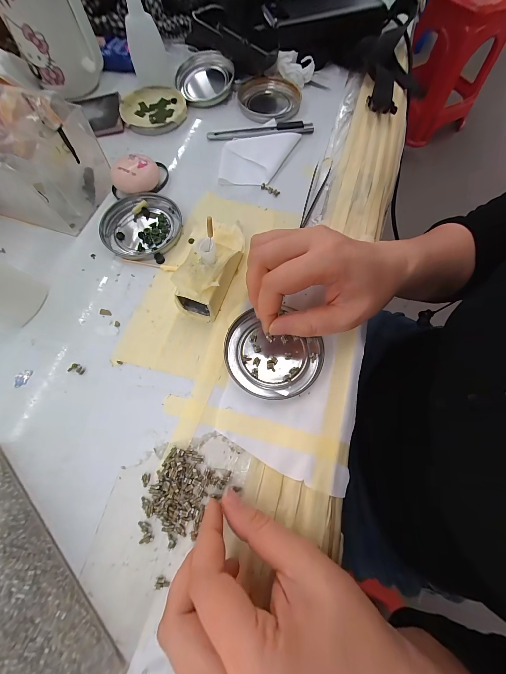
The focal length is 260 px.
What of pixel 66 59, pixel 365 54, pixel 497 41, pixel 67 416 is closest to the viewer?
pixel 67 416

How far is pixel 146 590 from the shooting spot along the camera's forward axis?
0.560ft

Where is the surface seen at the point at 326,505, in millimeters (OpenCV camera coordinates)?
(51, 117, 184)

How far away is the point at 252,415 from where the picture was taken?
0.205 metres

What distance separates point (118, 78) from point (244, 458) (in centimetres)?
51.3

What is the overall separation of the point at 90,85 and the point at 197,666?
1.811 ft

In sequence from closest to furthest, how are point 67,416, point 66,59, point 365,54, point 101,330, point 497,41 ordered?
point 67,416 < point 101,330 < point 66,59 < point 365,54 < point 497,41

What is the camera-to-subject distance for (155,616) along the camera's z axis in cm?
16.7

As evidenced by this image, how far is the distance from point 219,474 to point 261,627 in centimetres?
8.6

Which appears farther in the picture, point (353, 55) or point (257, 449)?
point (353, 55)

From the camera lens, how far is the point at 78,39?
30.4cm

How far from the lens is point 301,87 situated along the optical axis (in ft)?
1.150

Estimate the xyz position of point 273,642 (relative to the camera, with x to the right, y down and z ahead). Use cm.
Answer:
(0.9, 12.8, 11.1)

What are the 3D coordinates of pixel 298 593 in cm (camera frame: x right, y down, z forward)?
(2.3, 12.8, 13.2)

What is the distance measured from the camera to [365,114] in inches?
12.78

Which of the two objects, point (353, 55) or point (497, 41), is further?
point (497, 41)

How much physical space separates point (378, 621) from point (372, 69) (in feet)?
1.707

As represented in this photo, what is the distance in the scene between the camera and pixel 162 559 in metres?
0.175

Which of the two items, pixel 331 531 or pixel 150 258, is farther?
pixel 150 258

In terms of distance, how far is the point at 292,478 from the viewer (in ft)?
0.615

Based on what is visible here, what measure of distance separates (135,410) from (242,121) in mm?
351

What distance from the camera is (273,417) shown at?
20.4 centimetres

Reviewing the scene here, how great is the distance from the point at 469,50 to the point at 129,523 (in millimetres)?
1994
